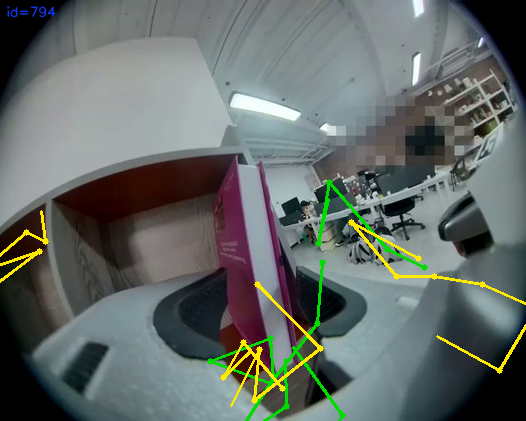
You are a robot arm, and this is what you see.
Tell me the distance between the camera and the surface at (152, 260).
16.3 cm.
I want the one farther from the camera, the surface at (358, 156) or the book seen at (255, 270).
Farther: the surface at (358, 156)
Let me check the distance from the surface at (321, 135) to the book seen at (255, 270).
They're about 434.6 cm apart.
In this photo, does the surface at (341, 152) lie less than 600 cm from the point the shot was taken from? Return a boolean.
True
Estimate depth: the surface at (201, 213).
Its depth is about 22.9 cm.
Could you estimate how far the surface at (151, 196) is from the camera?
Roughly 15.5 cm from the viewpoint.
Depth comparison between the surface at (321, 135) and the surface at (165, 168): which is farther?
The surface at (321, 135), it's more distant.
